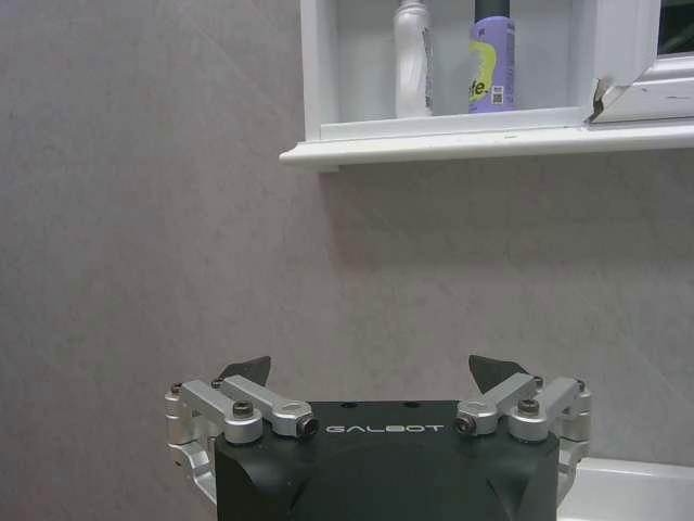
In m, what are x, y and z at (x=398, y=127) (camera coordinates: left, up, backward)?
(-0.050, 0.139, -0.426)

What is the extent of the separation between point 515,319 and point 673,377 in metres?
0.186

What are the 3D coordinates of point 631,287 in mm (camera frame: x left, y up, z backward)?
(-324, -25, -482)

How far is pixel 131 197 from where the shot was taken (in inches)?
24.57

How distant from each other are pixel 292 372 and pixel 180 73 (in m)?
0.444

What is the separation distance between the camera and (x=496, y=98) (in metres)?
0.417

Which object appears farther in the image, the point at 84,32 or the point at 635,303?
the point at 84,32

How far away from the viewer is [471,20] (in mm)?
489

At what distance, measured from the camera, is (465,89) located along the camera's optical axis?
0.498 m

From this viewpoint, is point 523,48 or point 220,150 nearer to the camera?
point 523,48

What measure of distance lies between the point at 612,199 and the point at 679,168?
2.78 inches

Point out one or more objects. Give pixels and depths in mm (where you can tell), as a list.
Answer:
- black cap (492, 8)
- grey wall (162, 217): 617 mm
- white bottle (411, 61): 447 mm

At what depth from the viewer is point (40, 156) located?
65.1 centimetres

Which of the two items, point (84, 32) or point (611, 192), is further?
point (84, 32)

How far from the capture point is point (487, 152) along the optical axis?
0.392m

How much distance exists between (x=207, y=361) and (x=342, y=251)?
0.270 meters

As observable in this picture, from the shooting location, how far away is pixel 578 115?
388mm

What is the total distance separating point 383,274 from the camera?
0.550m
